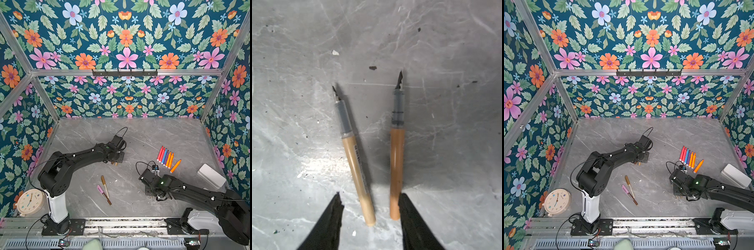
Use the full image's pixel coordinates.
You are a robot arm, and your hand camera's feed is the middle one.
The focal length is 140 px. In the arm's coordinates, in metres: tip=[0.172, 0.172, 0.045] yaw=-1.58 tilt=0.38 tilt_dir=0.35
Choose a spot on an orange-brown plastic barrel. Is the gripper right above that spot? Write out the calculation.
Orange-brown plastic barrel: pixel (396, 155)
Spot straight below the gripper: (373, 172)
Gap right in the picture ≈ 0.020 m
Gap up in the picture ≈ 0.020 m
Picture right, in the arm's axes = (cos(yaw), sin(yaw)) = (cos(-1.58), sin(-1.58)) = (-0.009, -1.000)
Picture up, in the arm's axes = (-sin(yaw), cos(yaw)) = (1.000, -0.009)
Move = gap right × picture right + gap up × picture up = 0.020 × (-0.009, -1.000) + 0.020 × (1.000, -0.009) = (0.020, -0.020) m
Goal = tip + move = (0.172, 0.172) + (0.020, -0.020) = (0.192, 0.152) m
Distance to move = √(0.020² + (-0.020)²) = 0.028 m
Lined up (within 0.02 m)? 0.028 ≥ 0.02, so no
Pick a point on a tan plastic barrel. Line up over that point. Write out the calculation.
Tan plastic barrel: pixel (354, 160)
Spot straight below the gripper: (373, 172)
Gap right in the picture ≈ -0.017 m
Gap up in the picture ≈ 0.014 m
Picture right, in the arm's axes = (cos(yaw), sin(yaw)) = (cos(-1.58), sin(-1.58)) = (-0.009, -1.000)
Picture up, in the arm's axes = (-sin(yaw), cos(yaw)) = (1.000, -0.009)
Move = gap right × picture right + gap up × picture up = -0.017 × (-0.009, -1.000) + 0.014 × (1.000, -0.009) = (0.014, 0.017) m
Goal = tip + move = (0.172, 0.172) + (0.014, 0.017) = (0.186, 0.189) m
Distance to move = √(0.014² + 0.017²) = 0.022 m
Lined up before moving (within 0.02 m)? 0.022 ≥ 0.02, so no
